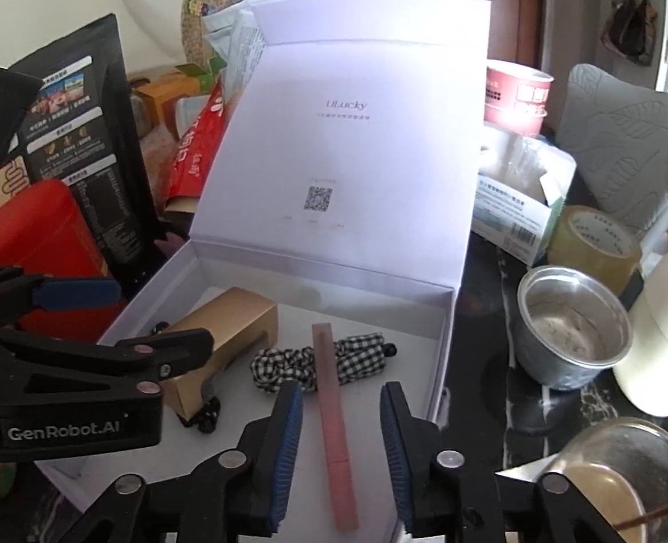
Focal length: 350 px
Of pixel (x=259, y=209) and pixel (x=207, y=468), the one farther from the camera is pixel (x=259, y=209).
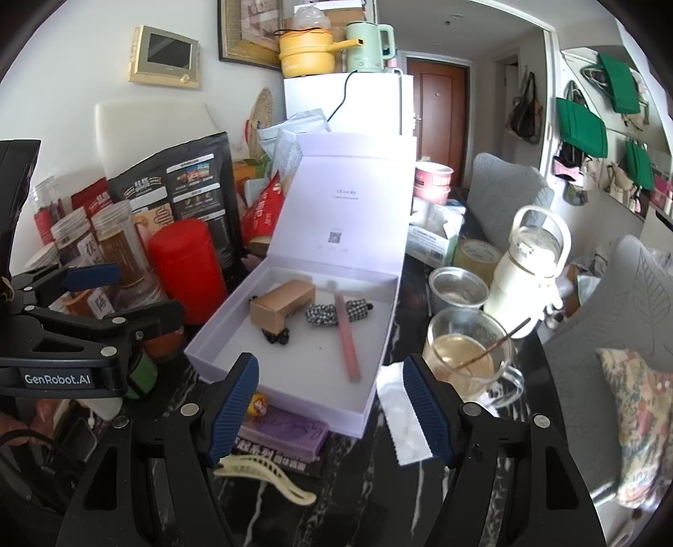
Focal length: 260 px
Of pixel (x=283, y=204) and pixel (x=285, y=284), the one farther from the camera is pixel (x=283, y=204).
